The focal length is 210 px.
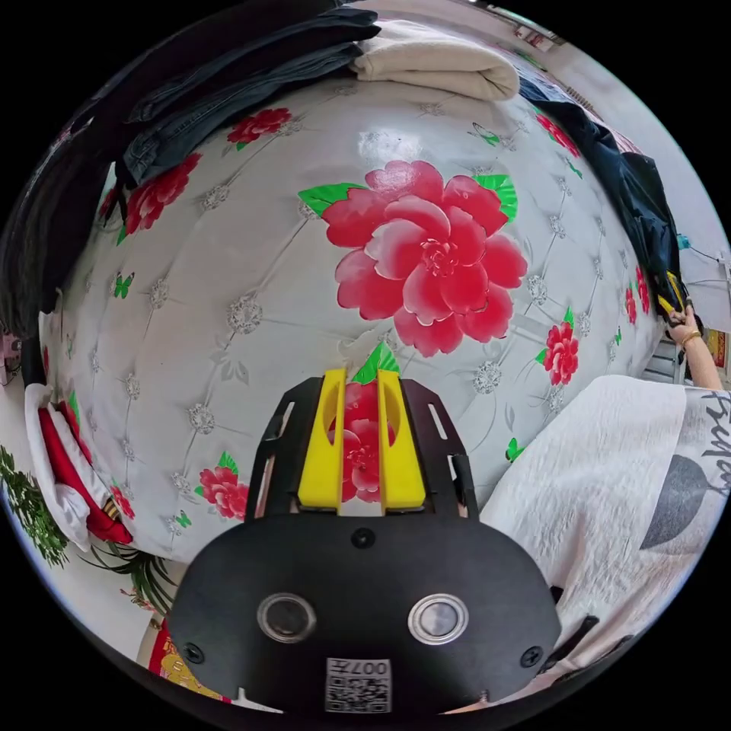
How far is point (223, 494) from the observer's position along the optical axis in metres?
0.205

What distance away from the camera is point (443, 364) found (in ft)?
0.649

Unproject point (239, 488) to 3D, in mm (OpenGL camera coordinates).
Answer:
(-152, -139, -205)

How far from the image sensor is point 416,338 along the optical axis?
19.2cm

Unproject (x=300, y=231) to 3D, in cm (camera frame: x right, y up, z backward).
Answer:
(-6.3, 13.1, -17.0)

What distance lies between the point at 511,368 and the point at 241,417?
0.291 m

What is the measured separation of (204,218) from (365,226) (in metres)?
0.182

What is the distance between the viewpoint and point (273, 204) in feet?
0.536

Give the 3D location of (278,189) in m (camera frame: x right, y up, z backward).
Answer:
(-0.091, 0.185, -0.161)

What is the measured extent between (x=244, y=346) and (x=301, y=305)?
0.067m

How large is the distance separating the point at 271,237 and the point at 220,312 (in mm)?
87

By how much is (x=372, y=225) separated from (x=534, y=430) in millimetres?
302

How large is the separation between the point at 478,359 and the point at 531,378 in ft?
0.270

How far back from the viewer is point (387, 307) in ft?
0.610

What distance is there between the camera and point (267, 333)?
0.182m

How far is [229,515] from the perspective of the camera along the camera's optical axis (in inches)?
8.21

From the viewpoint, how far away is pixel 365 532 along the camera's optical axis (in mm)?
49

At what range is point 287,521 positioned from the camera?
0.048 meters
